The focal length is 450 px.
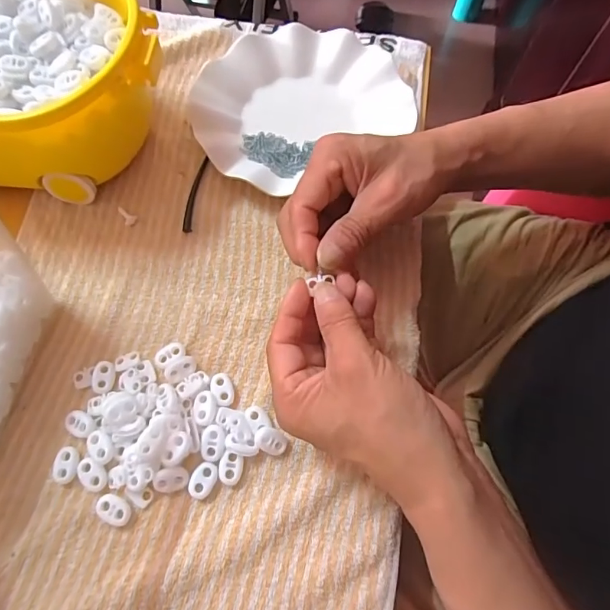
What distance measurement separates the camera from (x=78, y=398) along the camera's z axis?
29.8cm

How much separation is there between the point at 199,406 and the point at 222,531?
0.075 meters

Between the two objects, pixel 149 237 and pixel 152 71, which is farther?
pixel 149 237

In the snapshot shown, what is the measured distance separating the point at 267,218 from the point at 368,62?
0.183 metres

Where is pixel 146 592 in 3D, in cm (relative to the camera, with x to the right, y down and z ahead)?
(-9.3, 16.5, 25.8)

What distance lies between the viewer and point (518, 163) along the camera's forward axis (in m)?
0.322

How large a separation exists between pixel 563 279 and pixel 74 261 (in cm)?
40.4

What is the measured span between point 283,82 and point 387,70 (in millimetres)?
94

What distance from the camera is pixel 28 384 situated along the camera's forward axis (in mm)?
301

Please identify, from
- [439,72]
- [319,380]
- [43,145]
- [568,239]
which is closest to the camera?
[319,380]

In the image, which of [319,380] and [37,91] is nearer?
[319,380]

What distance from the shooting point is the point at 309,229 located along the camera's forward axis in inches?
11.13

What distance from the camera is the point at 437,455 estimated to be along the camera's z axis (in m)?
0.224

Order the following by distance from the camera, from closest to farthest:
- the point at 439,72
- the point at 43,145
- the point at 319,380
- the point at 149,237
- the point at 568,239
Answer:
the point at 319,380, the point at 43,145, the point at 149,237, the point at 568,239, the point at 439,72

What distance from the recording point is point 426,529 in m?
0.226

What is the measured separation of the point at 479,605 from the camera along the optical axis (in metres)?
0.218

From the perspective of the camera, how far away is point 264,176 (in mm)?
355

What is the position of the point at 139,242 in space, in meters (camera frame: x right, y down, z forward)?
(-0.134, -0.050, 0.343)

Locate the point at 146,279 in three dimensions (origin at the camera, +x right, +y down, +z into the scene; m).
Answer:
(-0.124, -0.021, 0.335)

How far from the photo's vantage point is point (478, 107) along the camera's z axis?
112.8 cm

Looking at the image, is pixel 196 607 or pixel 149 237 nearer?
pixel 196 607

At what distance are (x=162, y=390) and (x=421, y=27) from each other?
127.5 centimetres

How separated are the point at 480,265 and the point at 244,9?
35.54 inches
